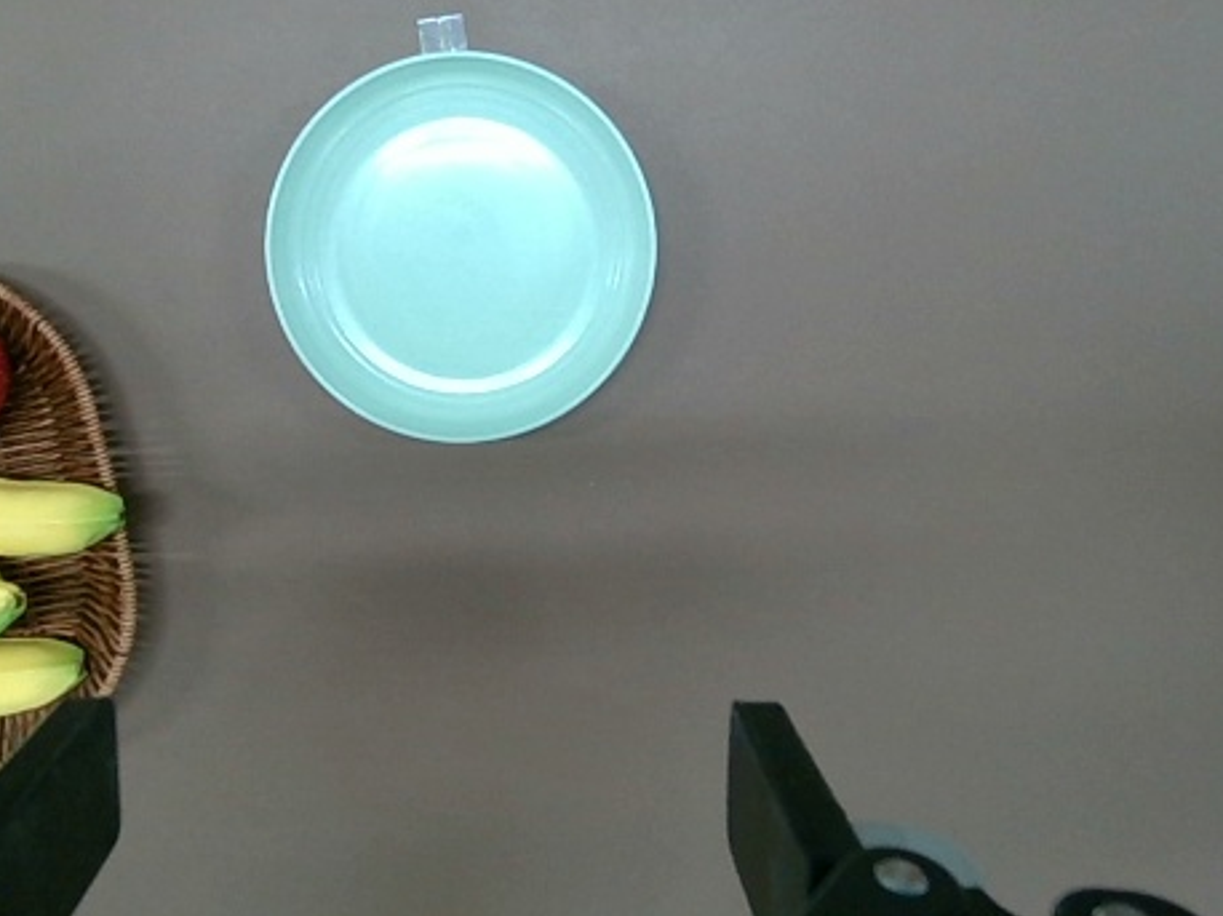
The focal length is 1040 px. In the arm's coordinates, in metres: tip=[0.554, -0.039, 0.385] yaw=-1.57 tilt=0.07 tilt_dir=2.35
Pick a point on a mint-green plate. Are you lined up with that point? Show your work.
Mint-green plate: pixel (463, 214)
Going straight down, the gripper lands at: (507, 351)
Error right in the picture ≈ -0.022 m
Error up in the picture ≈ 0.072 m
Picture right, in the arm's axes = (cos(yaw), sin(yaw)) = (cos(-1.57), sin(-1.57)) = (0.001, -1.000)
Picture up, in the arm's axes = (-sin(yaw), cos(yaw)) = (1.000, 0.001)
Move = error right × picture right + error up × picture up = -0.022 × (0.001, -1.000) + 0.072 × (1.000, 0.001) = (0.072, 0.022) m
New position = tip + move = (0.554, -0.039) + (0.072, 0.022) = (0.626, -0.017) m
Distance to move = √(0.072² + 0.022²) = 0.075 m
Lined up (within 0.02 m)? 0.075 ≥ 0.02, so no
